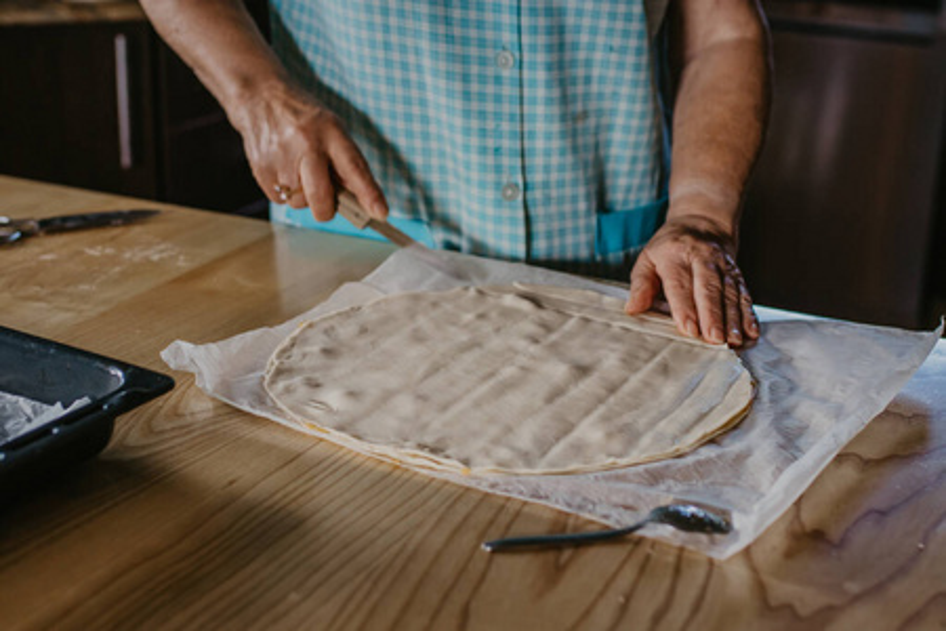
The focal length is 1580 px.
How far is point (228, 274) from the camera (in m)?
1.560
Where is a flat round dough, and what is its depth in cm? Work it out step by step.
Pixel: (509, 383)
Edges: (265, 375), (749, 392)
Size in pixels = sqrt((749 - 265)^2 + (392 - 375)^2) = 484 px
Actual size: about 40.6 cm
Distance from the camera = focal length * actual size / size in pixels = 1580 * 40.6 / 484 = 132.5 cm
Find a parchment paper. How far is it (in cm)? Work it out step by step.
Pixel: (717, 476)
Edges: (169, 350), (862, 425)
Size in pixels = sqrt((862 - 169)^2 + (425 - 350)^2) = 697 px
Actual size: about 57.3 cm
Distance from the camera = focal length * actual size / size in pixels = 1580 * 57.3 / 697 = 129.9 cm
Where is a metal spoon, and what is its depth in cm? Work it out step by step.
Pixel: (656, 516)
Edges: (484, 547), (726, 518)
Size in pixels = sqrt((726 - 484)^2 + (547 - 518)^2) = 244 px
Actual size: about 17.4 cm
Distance from the camera = focal length * actual size / size in pixels = 1580 * 17.4 / 244 = 112.7 cm
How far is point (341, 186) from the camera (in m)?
1.548
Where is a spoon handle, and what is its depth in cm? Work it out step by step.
Pixel: (560, 539)
Edges: (484, 547), (648, 522)
Size in pixels = sqrt((648 - 484)^2 + (547 - 522)^2) = 166 px
Actual size: about 11.6 cm
Distance from the camera = focal length * actual size / size in pixels = 1580 * 11.6 / 166 = 110.4 cm
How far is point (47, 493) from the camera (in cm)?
115.4
